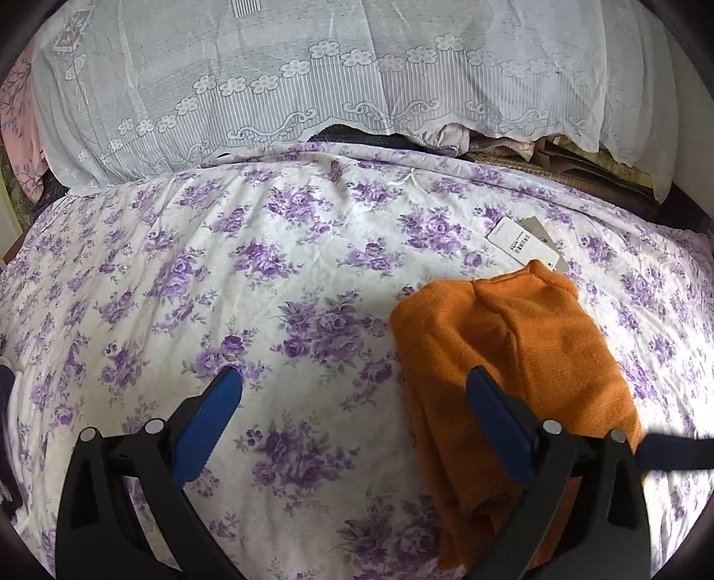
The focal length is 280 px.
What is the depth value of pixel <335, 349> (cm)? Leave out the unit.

19.2

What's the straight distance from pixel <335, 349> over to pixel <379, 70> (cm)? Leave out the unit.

47.0

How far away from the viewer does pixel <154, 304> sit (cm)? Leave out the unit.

19.5

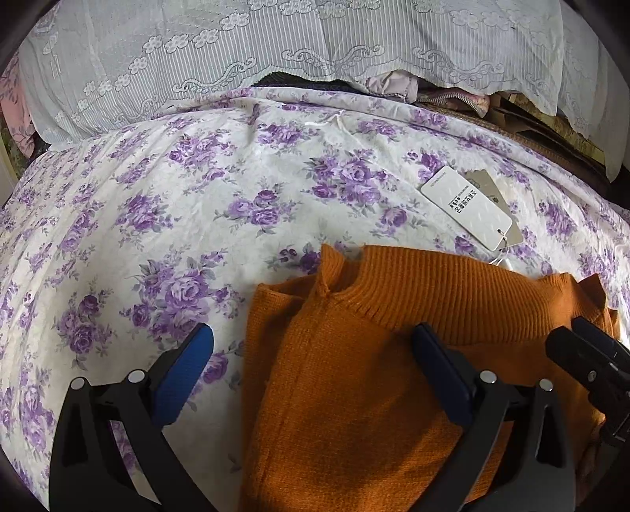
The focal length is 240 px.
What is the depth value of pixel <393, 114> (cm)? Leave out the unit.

23.4

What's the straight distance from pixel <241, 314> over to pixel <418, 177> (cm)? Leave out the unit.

18.3

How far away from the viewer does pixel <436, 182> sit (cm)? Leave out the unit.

19.0

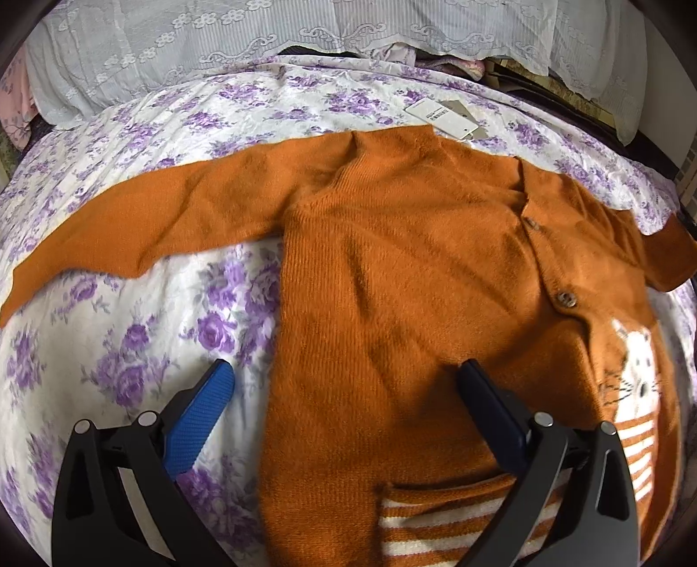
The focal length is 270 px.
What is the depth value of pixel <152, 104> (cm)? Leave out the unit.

28.6

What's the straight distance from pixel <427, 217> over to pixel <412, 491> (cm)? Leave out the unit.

13.4

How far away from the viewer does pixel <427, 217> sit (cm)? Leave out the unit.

14.5

